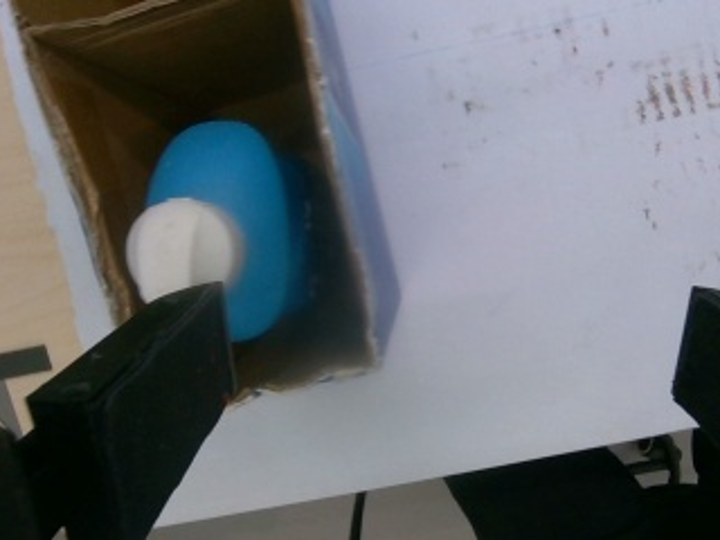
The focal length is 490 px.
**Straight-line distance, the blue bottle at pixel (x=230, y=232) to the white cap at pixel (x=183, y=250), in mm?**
18 mm

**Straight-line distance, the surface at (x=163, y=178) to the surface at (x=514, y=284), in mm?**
243 mm

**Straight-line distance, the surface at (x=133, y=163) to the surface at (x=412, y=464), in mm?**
275 mm

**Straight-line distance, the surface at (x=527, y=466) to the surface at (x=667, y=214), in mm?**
272 mm

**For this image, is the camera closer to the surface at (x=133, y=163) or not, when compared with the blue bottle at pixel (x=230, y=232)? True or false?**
false

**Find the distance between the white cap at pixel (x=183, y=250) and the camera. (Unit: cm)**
14.6 cm

